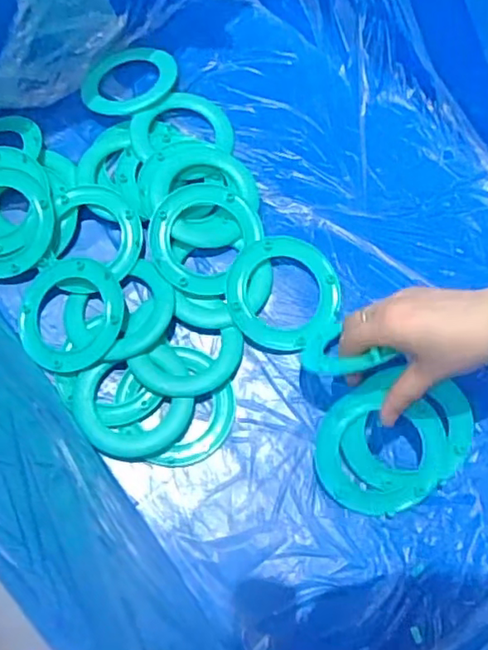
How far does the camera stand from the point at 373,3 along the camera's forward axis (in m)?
0.62

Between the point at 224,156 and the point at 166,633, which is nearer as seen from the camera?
the point at 166,633

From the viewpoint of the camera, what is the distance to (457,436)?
1.669 ft

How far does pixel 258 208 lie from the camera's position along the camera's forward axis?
58.1cm

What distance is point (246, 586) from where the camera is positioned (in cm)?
47.2

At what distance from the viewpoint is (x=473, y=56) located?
0.58m

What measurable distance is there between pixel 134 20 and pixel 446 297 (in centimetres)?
47.0

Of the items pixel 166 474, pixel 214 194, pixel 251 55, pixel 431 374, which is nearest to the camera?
pixel 431 374

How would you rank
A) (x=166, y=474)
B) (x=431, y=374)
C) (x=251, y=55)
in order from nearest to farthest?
(x=431, y=374), (x=166, y=474), (x=251, y=55)

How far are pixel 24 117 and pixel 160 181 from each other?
6.95 inches

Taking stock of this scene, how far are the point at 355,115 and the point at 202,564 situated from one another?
1.550 feet

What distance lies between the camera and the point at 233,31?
0.67m

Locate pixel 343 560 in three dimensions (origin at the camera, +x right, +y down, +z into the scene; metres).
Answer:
(0.080, 0.192, 0.485)

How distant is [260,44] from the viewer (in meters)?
0.66

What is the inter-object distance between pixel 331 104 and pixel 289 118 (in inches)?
1.93

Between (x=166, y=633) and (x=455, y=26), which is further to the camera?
(x=455, y=26)

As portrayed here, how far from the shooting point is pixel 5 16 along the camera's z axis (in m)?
0.54

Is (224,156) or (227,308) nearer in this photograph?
(227,308)

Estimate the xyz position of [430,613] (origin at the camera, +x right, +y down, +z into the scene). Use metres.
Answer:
(0.146, 0.228, 0.476)

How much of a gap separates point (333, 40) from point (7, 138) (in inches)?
14.49

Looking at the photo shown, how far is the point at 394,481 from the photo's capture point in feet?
1.65

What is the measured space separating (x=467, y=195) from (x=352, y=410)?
0.860 ft

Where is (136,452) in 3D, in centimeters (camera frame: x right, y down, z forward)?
(-9.4, 11.0, 50.4)
